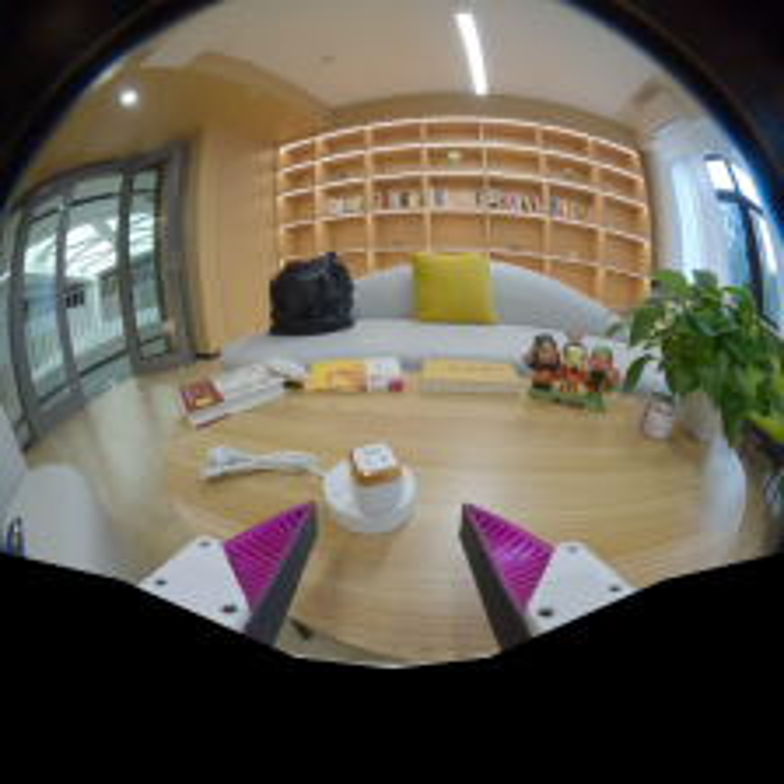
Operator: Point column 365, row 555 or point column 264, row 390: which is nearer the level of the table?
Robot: It's point column 365, row 555.
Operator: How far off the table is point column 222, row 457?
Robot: It's 33 mm up.
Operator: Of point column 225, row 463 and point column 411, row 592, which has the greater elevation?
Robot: It's point column 225, row 463.
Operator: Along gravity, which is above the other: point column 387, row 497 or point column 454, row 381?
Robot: Point column 387, row 497 is higher.
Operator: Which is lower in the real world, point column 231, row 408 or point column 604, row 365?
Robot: It's point column 231, row 408.
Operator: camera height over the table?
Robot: It's 254 mm up.
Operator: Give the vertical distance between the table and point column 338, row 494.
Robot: Its height is 29 mm.
